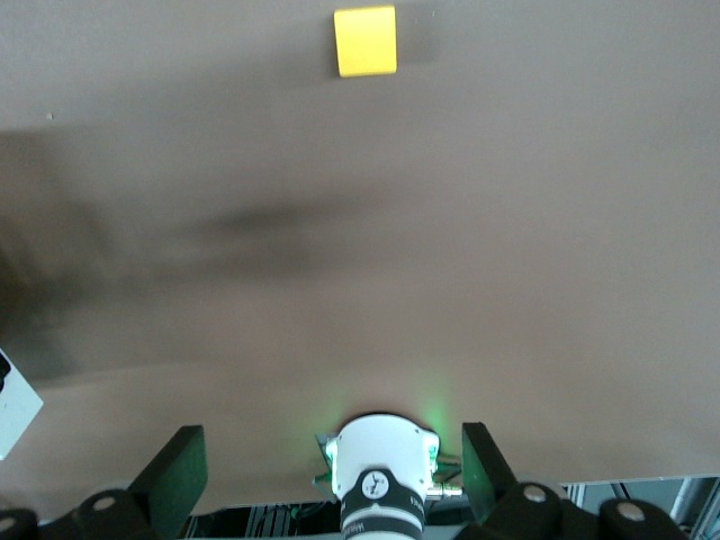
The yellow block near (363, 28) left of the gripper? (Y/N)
N
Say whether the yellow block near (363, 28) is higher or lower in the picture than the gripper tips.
higher
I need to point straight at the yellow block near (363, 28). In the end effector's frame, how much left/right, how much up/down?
0.5 in right, 9.4 in up
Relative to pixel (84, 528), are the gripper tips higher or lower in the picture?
higher
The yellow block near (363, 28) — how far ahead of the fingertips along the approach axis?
9.0 in
